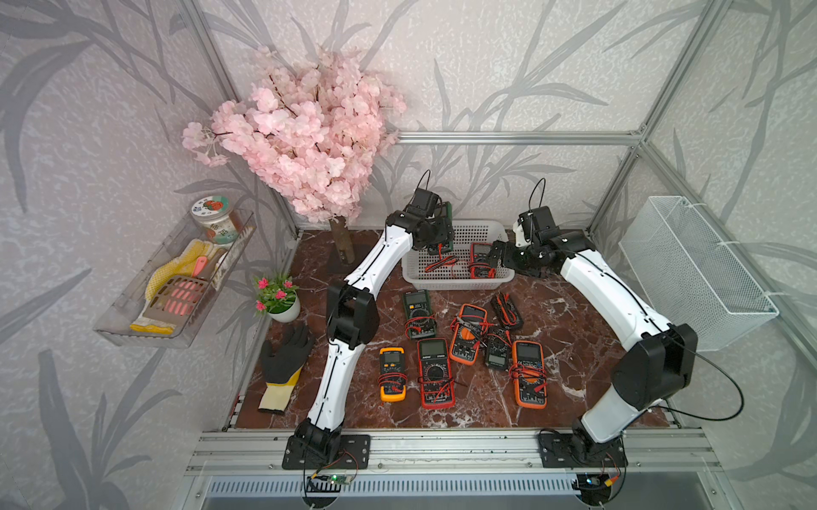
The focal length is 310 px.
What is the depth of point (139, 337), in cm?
54.3
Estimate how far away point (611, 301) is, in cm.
50.2
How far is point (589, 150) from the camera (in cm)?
102.3
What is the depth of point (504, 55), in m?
0.814
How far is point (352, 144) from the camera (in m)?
0.766
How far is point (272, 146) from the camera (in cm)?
67.8
